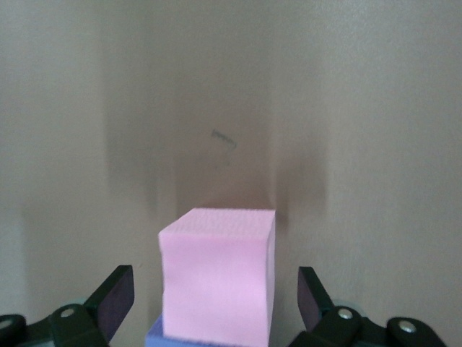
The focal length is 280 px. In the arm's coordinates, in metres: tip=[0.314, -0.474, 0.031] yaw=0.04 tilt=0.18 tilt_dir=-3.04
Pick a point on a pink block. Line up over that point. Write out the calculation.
Pink block: pixel (217, 277)
Where the gripper would land: (215, 282)
Error right in the picture ≈ 0.005 m
Error up in the picture ≈ 0.012 m
Picture right, in the arm's axes = (cos(yaw), sin(yaw)) = (cos(0.04), sin(0.04)) = (0.999, 0.040)
Picture up, in the arm's axes = (-sin(yaw), cos(yaw)) = (-0.040, 0.999)
Move = error right · picture right + error up · picture up = 0.005 · (0.999, 0.040) + 0.012 · (-0.040, 0.999) = (0.005, 0.012) m
New position = tip + move = (0.314, -0.474) + (0.005, 0.012) = (0.319, -0.462) m
Distance to move = √(0.005² + 0.012²) = 0.013 m
Lined up before the move (within 0.02 m)? 0.013 < 0.02, so yes
